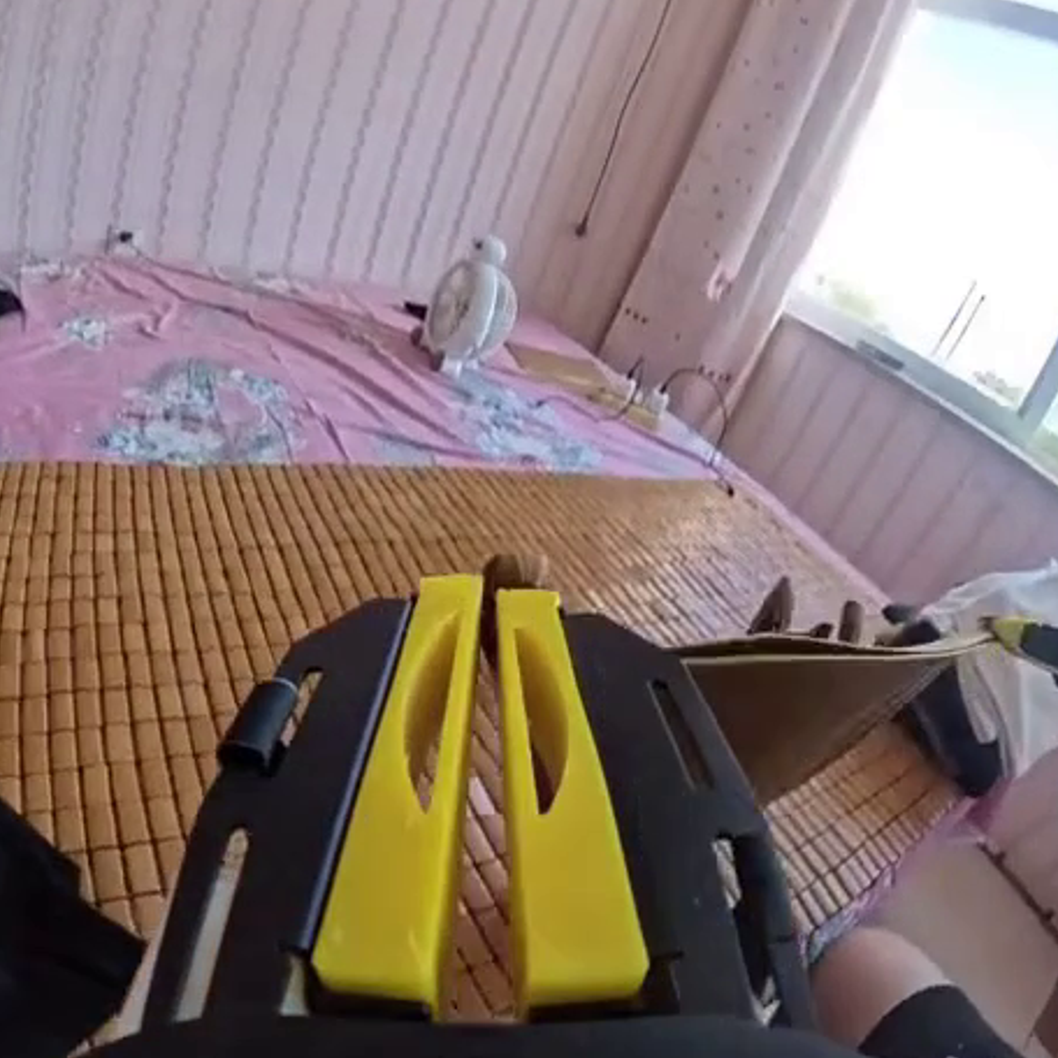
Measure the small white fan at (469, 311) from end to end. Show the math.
Actual size ≈ 25.0 cm
Endpoints: (430, 351), (507, 274)
Size in pixels = √((507 − 430)² + (351 − 274)²) = 109 px
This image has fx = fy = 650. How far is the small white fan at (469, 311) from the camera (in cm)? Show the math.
Distance from the camera = focal length × actual size ÷ size in pixels = 650 × 25.0 ÷ 109 = 149.1 cm
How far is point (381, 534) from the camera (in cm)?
87.6
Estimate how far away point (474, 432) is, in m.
1.259
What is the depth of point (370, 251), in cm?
178.2
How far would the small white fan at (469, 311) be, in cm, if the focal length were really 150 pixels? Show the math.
Distance from the camera = focal length × actual size ÷ size in pixels = 150 × 25.0 ÷ 109 = 34.4 cm
